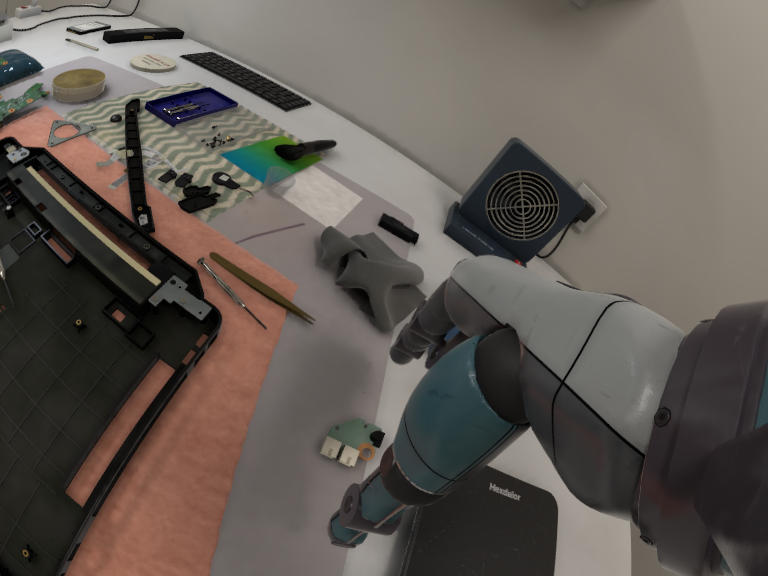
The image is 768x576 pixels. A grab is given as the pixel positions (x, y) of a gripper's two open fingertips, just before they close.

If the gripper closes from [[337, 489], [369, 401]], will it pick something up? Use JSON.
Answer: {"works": true}

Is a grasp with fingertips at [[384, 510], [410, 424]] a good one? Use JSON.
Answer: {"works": false, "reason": "misses"}

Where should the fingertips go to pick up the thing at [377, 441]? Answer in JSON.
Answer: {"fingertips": [[337, 490], [365, 399]]}

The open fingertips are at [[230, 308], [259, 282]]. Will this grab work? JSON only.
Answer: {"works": false, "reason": "slips"}

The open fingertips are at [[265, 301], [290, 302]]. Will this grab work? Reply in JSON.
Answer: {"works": false, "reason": "slips"}

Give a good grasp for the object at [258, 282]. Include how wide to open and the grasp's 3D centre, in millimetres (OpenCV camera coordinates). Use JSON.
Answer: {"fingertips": [[261, 307], [281, 285]], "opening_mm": 33, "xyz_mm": [-96, 7, 282]}

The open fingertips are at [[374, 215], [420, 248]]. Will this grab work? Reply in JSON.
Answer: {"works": true}

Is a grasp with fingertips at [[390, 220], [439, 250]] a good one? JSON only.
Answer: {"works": false, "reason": "slips"}

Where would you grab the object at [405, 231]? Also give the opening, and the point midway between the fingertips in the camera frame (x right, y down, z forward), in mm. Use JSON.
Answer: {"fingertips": [[382, 210], [410, 255]], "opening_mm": 83, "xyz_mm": [16, -76, 454]}

